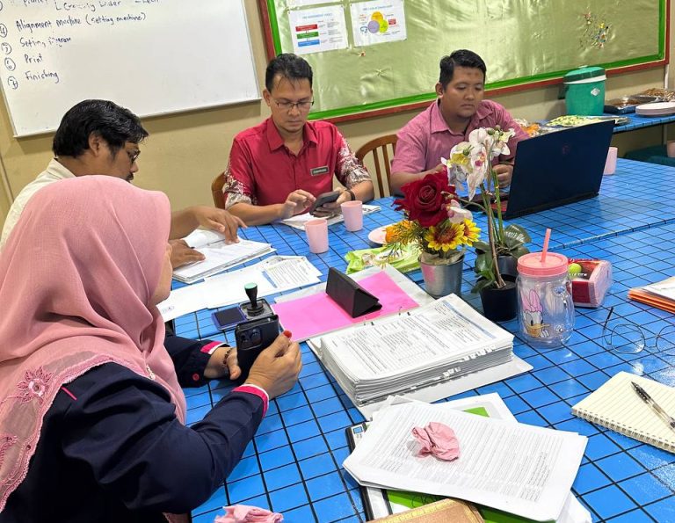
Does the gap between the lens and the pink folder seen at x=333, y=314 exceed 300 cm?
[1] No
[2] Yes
1
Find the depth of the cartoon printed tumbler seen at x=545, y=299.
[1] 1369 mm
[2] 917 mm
1
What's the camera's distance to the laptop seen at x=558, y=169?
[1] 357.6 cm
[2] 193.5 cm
2
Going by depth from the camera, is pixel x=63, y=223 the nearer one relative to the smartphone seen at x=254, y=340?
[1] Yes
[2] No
1
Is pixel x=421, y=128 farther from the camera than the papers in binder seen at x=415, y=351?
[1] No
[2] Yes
2
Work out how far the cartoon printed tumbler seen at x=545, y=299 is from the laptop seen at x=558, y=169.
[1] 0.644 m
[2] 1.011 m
1
